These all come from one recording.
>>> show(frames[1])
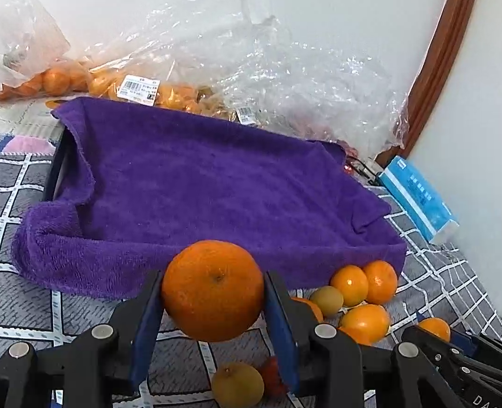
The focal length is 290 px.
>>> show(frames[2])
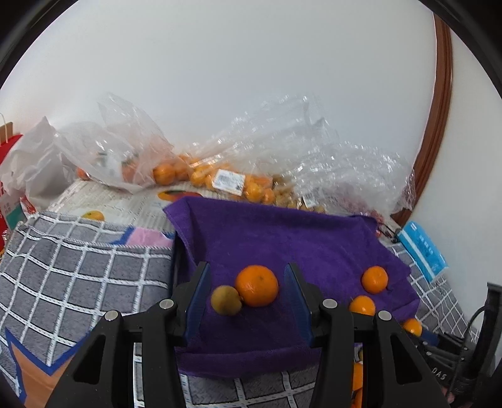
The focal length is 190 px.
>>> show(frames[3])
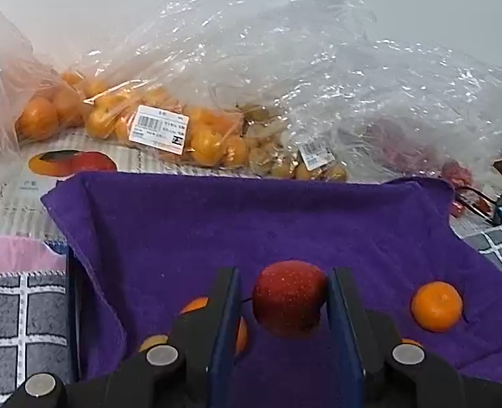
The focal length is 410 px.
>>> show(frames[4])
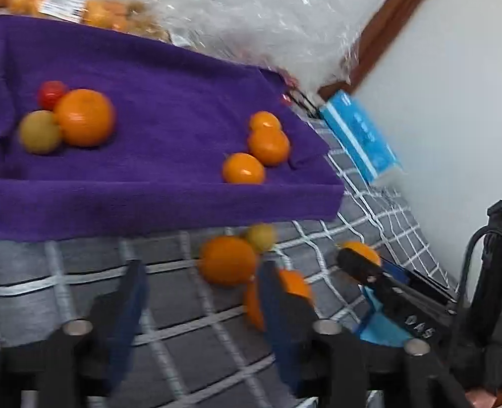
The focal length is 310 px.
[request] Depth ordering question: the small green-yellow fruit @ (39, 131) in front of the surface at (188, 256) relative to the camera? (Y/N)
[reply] Y.
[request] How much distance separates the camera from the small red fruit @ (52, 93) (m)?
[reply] Roughly 0.175 metres.
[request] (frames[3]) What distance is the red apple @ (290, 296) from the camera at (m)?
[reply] Roughly 0.114 metres.
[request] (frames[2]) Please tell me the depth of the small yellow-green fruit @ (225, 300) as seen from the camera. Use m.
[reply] Roughly 0.153 metres.
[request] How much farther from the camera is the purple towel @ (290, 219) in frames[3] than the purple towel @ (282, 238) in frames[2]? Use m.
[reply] 0.072 metres.
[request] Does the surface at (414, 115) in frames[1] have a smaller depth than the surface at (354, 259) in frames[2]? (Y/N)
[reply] N.
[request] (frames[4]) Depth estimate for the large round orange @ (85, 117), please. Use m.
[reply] Roughly 0.169 metres.
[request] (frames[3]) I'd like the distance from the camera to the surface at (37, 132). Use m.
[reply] Roughly 0.345 metres.
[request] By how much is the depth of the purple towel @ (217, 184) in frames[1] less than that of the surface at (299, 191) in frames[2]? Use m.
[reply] 0.080 metres.
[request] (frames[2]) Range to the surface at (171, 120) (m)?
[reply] Roughly 0.353 metres.
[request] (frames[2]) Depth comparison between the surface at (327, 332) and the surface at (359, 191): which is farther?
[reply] The surface at (359, 191).
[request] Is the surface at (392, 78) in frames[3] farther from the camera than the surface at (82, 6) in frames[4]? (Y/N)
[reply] Y.
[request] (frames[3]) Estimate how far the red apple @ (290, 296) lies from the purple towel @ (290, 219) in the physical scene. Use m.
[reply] Roughly 0.243 metres.
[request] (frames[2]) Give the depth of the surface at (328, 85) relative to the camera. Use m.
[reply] Roughly 0.344 metres.
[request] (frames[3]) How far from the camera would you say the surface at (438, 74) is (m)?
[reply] Roughly 0.327 metres.
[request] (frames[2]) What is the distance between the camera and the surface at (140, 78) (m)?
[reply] Roughly 0.283 metres.
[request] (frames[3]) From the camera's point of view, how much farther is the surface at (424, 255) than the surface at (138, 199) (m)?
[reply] Roughly 0.061 metres.
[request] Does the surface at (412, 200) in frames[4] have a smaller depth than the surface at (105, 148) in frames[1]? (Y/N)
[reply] N.
